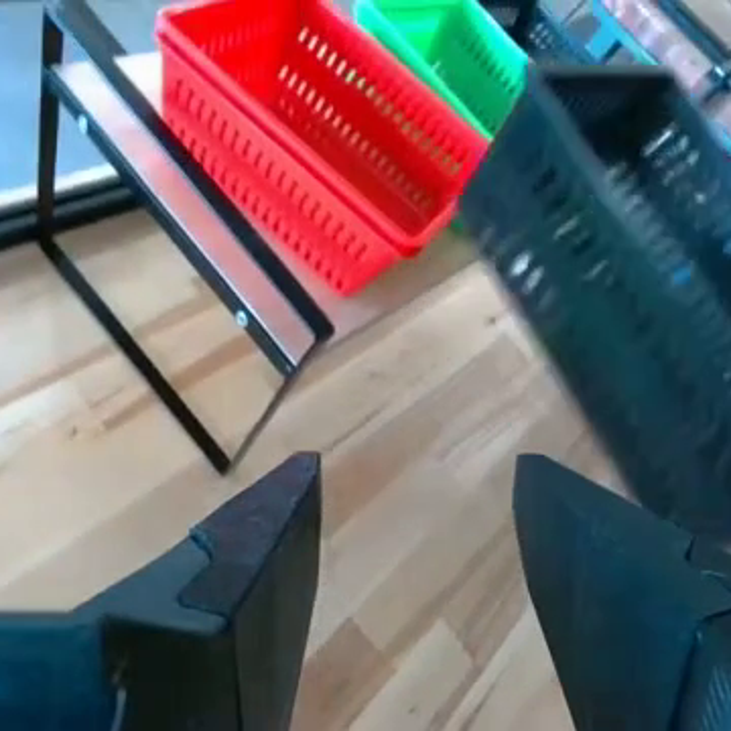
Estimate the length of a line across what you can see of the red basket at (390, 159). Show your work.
Physical size ~ 10.6 cm
Opposite edges: (232, 198), (371, 41)
Size in pixels = sqrt((371 - 232)**2 + (198 - 41)**2) = 210 px
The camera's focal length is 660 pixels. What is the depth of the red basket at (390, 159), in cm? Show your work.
Depth = focal length * physical size / size in pixels = 660 * 10.6 / 210 = 33.3 cm
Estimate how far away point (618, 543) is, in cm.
7.4
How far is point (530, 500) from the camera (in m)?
0.10
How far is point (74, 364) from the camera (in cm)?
40.6
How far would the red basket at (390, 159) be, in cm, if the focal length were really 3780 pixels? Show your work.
Depth = focal length * physical size / size in pixels = 3780 * 10.6 / 210 = 190.8 cm
